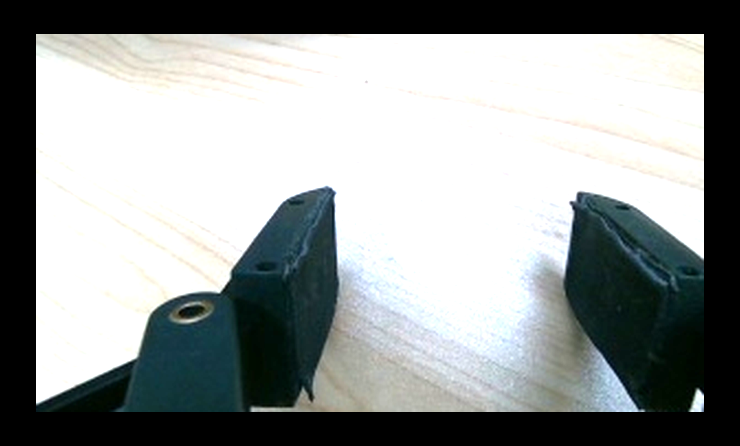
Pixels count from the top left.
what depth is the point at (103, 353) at roughly 10.6 centimetres
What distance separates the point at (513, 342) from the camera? roughly 10.0 centimetres
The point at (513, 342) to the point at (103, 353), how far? roughly 8.7 centimetres
